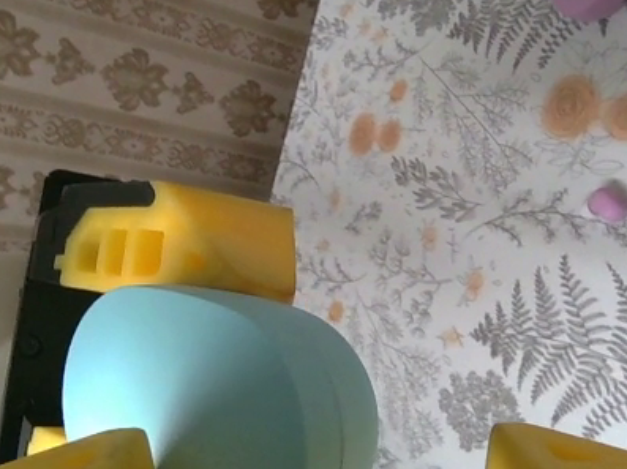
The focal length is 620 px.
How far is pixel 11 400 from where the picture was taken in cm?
16.3

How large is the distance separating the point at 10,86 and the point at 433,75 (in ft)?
1.373

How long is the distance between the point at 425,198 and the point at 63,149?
39.8 cm

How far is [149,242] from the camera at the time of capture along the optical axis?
0.134m

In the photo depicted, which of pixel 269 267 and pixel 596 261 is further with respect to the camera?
pixel 596 261

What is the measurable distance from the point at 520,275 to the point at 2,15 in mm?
534

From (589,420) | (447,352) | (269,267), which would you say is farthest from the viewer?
(447,352)

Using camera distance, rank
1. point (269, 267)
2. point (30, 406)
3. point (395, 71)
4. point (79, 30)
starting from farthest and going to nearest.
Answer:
1. point (79, 30)
2. point (395, 71)
3. point (30, 406)
4. point (269, 267)

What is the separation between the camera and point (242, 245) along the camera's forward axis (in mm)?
131

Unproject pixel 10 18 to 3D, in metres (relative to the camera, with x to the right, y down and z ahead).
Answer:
(-0.297, -0.212, 0.594)

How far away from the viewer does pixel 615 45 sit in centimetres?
35.7

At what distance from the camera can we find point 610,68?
1.177 ft

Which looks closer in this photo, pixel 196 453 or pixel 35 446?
pixel 196 453

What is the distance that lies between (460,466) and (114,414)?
364mm

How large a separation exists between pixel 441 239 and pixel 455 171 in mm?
52

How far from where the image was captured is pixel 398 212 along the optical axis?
1.664 feet

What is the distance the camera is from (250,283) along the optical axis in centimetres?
13.2

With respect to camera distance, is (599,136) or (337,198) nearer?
(599,136)

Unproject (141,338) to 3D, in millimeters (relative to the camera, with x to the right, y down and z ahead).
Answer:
(-28, 17, 102)

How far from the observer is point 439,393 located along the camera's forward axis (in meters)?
0.443

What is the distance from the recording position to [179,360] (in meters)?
0.096

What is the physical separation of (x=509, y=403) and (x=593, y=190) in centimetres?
14.2

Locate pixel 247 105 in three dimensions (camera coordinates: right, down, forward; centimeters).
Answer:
(-8.0, -15.5, 73.7)
